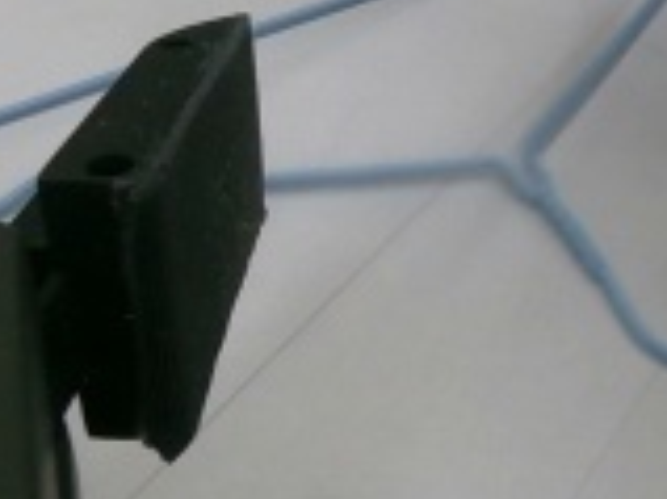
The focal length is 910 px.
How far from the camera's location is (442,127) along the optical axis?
324 millimetres

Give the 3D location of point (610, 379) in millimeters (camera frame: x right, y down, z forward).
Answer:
(83, 39, 268)

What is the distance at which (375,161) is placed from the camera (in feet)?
1.03

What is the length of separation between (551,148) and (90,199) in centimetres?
25.9

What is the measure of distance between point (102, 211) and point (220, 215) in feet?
0.07

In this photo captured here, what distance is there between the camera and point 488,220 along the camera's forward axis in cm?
30.1

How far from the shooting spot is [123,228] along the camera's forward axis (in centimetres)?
7.9

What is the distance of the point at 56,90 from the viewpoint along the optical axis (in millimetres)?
334

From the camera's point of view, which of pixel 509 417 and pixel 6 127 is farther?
pixel 6 127

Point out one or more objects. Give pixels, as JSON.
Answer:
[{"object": "flat hanger", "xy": [526, 161]}]

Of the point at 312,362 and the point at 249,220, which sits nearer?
the point at 249,220

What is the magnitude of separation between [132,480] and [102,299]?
0.18 meters

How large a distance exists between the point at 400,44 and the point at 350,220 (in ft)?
0.28

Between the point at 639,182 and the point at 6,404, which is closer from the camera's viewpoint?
the point at 6,404

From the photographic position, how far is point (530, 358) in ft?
0.90

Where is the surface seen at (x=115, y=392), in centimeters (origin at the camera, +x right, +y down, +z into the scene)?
(-1.9, 1.3, 8.7)

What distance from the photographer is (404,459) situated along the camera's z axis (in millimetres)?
257

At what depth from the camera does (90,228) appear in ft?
0.26
